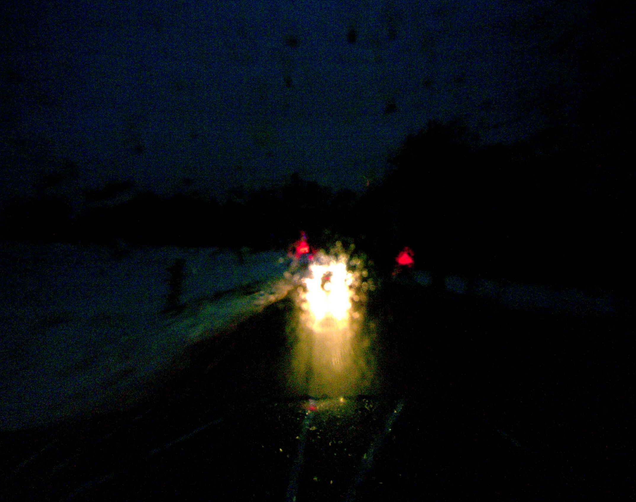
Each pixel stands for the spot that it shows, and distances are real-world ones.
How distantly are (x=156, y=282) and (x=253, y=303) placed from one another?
305 inches

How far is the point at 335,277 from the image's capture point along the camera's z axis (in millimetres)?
17745

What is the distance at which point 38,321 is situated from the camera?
6002 millimetres

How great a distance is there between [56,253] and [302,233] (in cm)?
2605

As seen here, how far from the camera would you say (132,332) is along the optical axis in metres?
5.77

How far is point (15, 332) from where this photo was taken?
204 inches

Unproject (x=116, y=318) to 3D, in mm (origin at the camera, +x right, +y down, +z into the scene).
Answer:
(-5257, 1770, 6853)

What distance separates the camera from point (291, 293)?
1341 centimetres

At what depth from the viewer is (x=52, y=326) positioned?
18.7ft

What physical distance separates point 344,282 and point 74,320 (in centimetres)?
1752

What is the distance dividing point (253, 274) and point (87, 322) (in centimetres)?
1556

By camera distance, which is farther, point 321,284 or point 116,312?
point 321,284

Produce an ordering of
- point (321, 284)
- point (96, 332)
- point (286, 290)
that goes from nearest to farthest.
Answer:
point (96, 332) → point (286, 290) → point (321, 284)

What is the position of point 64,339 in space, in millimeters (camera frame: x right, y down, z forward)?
(-4959, 1725, 5107)

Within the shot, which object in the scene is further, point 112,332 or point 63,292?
point 63,292

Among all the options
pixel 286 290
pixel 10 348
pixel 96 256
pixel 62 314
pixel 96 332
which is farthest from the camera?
pixel 96 256

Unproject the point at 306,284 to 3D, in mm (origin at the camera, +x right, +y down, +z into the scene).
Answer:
(-836, 2332, 18337)

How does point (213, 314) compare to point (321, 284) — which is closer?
point (213, 314)

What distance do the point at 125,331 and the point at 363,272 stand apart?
114 feet

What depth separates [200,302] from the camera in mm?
9037

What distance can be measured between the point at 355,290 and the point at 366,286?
10.9ft

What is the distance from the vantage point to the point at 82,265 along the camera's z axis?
20.3m

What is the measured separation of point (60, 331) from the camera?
5.60 meters
